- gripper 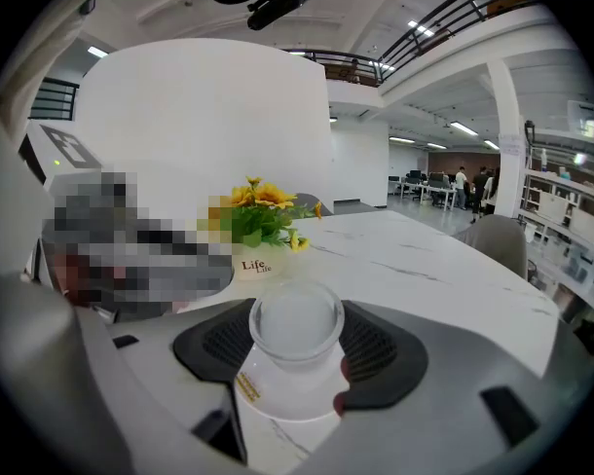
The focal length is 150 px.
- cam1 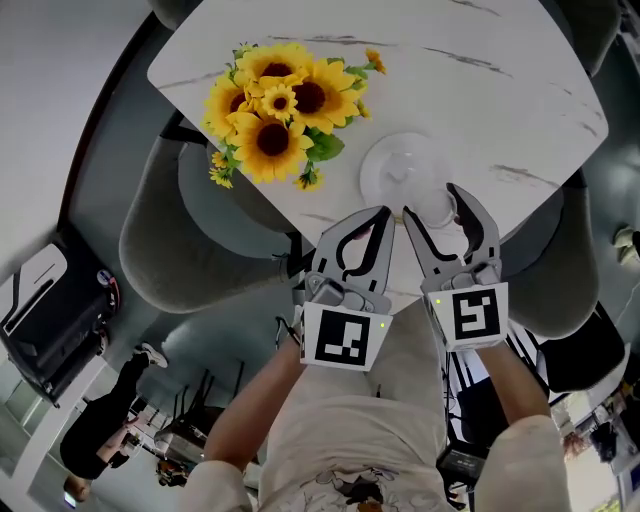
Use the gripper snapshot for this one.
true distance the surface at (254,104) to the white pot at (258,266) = 4.4 ft
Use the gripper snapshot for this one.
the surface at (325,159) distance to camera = 4.0 ft
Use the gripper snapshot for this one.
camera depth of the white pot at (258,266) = 0.8 ft
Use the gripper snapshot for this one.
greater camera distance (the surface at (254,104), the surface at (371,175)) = the surface at (371,175)
